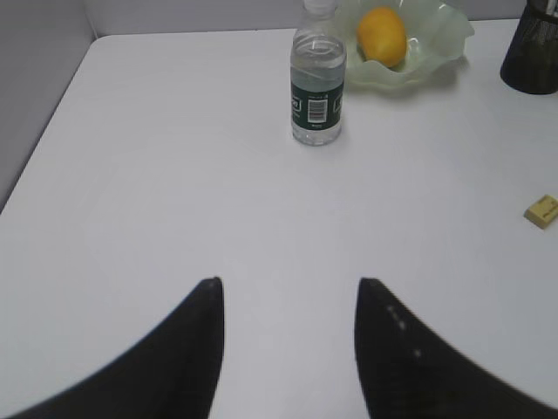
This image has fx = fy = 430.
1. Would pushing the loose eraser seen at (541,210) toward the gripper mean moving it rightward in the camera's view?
no
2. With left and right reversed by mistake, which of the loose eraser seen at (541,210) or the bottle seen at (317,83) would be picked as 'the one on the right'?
the bottle
